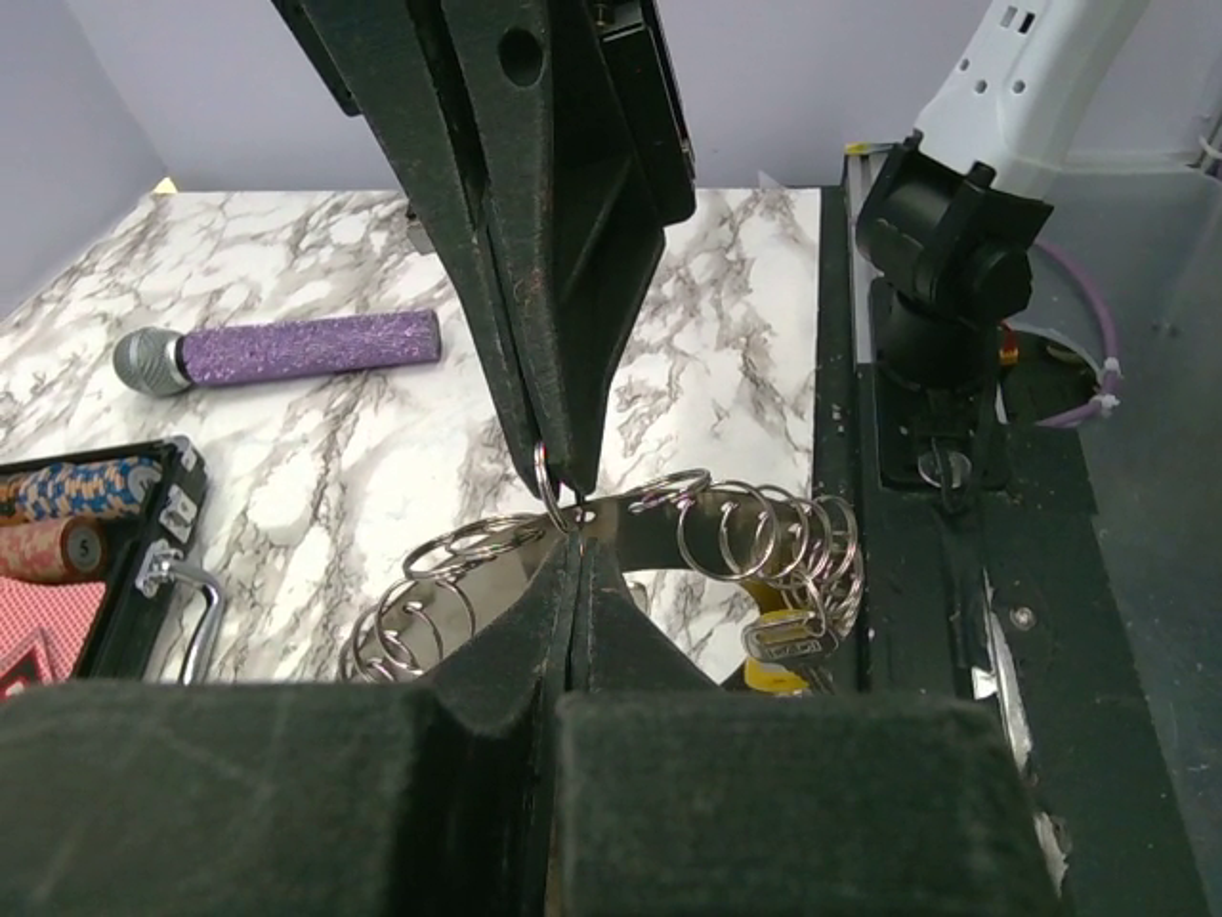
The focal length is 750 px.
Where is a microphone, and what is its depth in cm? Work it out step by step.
Position in the image: (159, 362)
Edge pixels: (113, 365), (439, 343)
Apparent size = √((439 - 113)² + (365 - 343)²) = 327 px
True size ≈ 23.7 cm
Distance from the camera = focal length · true size / apparent size = 750 · 23.7 / 327 = 54.4 cm
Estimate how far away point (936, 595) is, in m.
0.390
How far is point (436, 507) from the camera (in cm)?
46.5
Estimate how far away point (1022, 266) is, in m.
0.381
